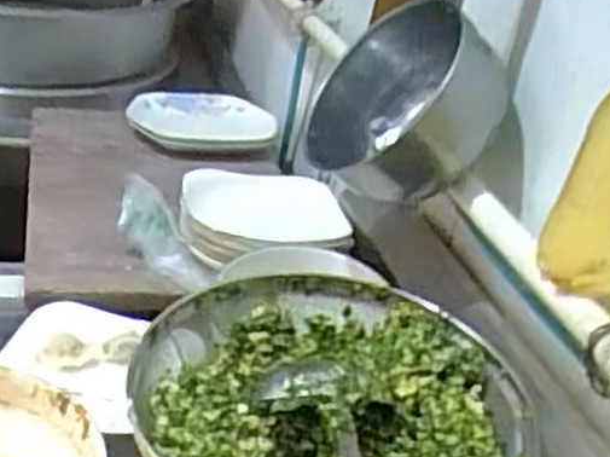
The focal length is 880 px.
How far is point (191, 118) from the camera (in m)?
1.31
